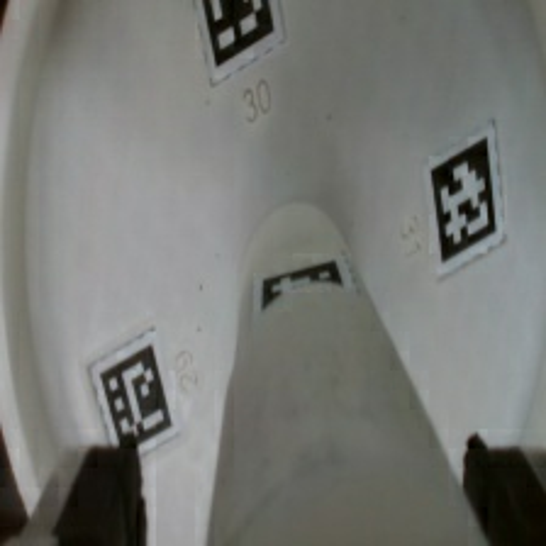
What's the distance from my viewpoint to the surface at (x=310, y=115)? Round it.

About 5 in

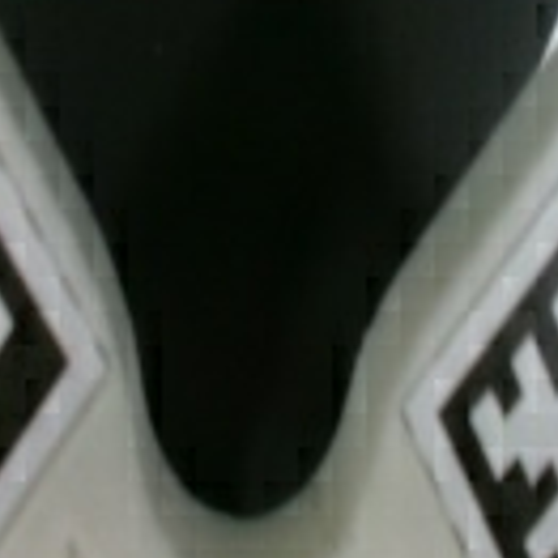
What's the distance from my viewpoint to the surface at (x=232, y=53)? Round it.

About 4 in

